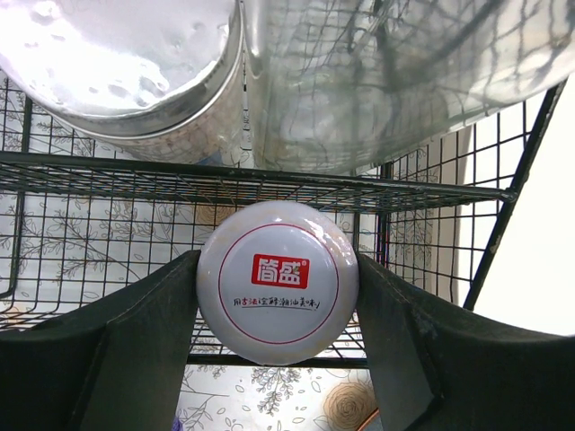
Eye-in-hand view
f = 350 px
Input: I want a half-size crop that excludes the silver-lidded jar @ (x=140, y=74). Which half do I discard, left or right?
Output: Left.
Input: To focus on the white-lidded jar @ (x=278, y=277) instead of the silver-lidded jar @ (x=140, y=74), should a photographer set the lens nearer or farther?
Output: Farther.
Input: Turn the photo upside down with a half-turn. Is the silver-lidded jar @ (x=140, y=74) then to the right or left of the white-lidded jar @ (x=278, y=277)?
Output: Right.
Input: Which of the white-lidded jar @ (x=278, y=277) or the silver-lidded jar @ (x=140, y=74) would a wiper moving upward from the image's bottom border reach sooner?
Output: The white-lidded jar.
